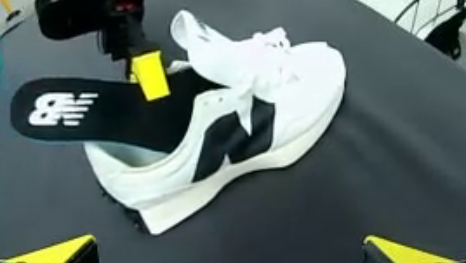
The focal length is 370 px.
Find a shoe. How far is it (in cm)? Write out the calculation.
Position in the image: (275, 100)
Opposite edges: (145, 224), (280, 30)
Size in the image = sqrt((280 - 145)**2 + (224 - 30)**2) = 236 px
Real size ~ 24.8 cm
Distance = focal length * real size / size in the image = 370 * 24.8 / 236 = 38.9 cm
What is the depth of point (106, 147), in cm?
33.5
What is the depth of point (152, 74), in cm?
32.3
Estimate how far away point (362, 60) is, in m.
0.453
